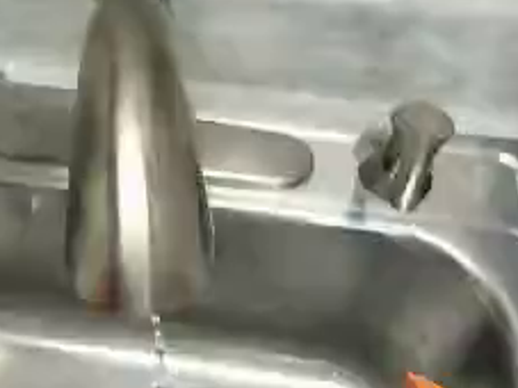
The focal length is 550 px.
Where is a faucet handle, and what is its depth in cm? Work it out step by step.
Location: (395, 170)
Edges: (381, 198), (428, 104)
Size in pixels = √((428 - 381)² + (198 - 104)²) = 105 px
True size ≈ 7.1 cm
Depth = focal length · true size / size in pixels = 550 · 7.1 / 105 = 37.2 cm
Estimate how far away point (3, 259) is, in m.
0.501
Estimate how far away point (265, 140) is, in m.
0.429
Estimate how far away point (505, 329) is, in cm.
35.8
